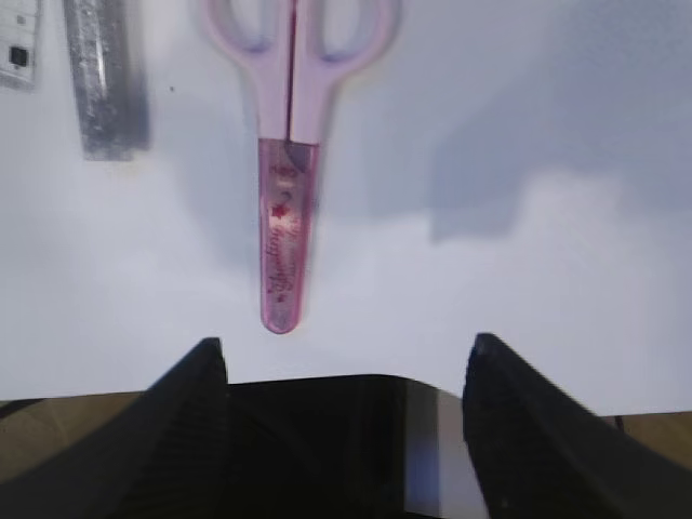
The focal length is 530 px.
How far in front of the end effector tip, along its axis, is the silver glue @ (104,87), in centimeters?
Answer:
6.2 centimeters
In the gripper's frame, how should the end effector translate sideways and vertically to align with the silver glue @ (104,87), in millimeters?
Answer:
left 68 millimeters, then up 49 millimeters
